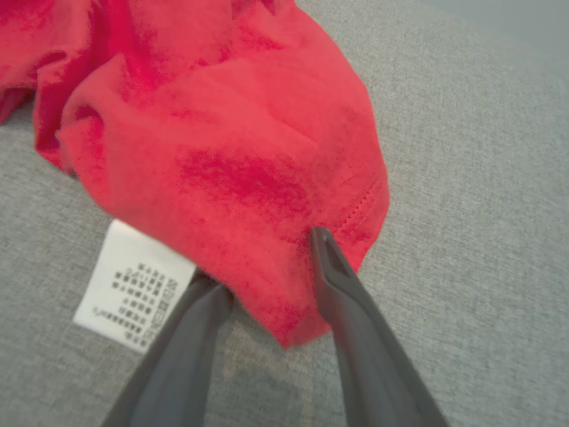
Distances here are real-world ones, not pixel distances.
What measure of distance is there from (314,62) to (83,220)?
110 mm

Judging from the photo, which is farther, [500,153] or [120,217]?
[500,153]

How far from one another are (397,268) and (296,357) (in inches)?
2.11

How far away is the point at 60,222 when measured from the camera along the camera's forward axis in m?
0.100

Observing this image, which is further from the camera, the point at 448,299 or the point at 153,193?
the point at 448,299

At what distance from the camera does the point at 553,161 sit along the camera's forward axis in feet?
0.568

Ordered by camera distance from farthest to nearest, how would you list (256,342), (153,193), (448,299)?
(448,299), (256,342), (153,193)

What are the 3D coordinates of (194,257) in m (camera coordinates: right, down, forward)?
(-0.025, 0.012, 0.080)

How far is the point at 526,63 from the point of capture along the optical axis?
0.750 feet

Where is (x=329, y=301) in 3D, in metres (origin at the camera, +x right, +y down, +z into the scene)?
(0.012, 0.024, 0.079)

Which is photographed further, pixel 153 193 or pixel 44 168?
pixel 44 168

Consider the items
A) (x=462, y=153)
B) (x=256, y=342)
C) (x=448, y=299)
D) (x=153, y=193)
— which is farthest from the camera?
(x=462, y=153)

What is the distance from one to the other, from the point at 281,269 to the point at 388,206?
5.9 cm

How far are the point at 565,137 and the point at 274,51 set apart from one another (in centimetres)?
19.4

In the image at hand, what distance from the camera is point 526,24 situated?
0.911 feet

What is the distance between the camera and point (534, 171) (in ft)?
0.540

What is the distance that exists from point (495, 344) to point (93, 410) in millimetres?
145

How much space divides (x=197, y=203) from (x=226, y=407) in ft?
0.215

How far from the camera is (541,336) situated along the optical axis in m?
0.123

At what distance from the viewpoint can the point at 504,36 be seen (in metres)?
0.246

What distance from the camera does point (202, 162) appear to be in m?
0.081

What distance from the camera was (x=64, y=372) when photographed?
0.085 m

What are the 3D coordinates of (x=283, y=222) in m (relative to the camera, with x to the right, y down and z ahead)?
(0.000, 0.003, 0.097)
